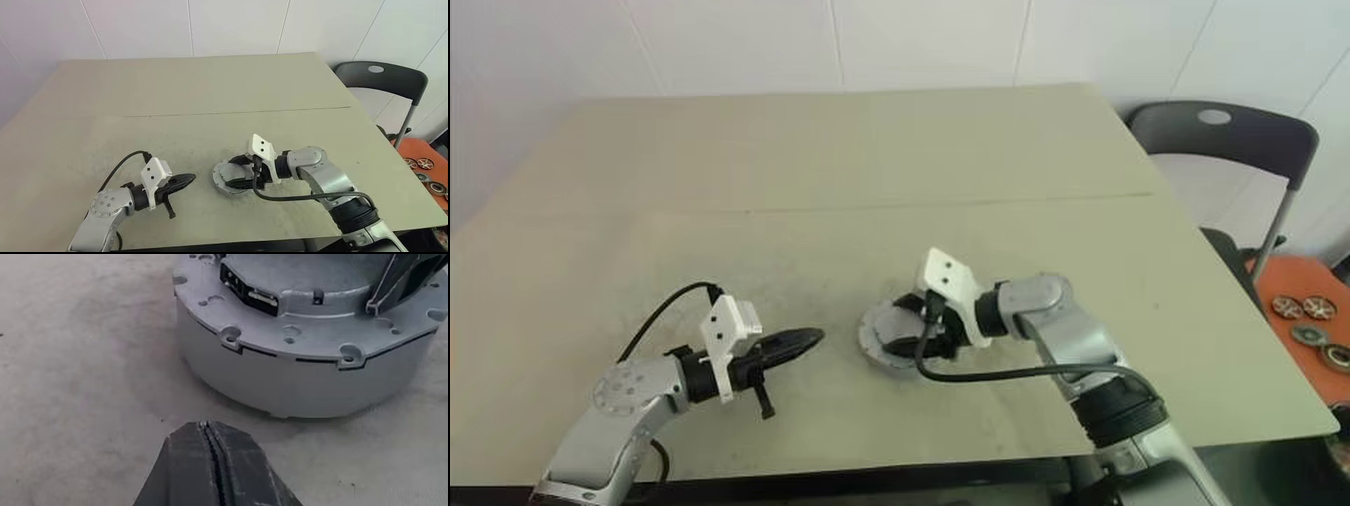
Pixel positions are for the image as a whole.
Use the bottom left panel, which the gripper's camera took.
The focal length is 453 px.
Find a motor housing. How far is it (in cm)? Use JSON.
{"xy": [306, 356], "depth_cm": 12.3}
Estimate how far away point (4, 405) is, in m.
0.154
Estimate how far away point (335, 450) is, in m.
0.133
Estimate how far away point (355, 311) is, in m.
0.136
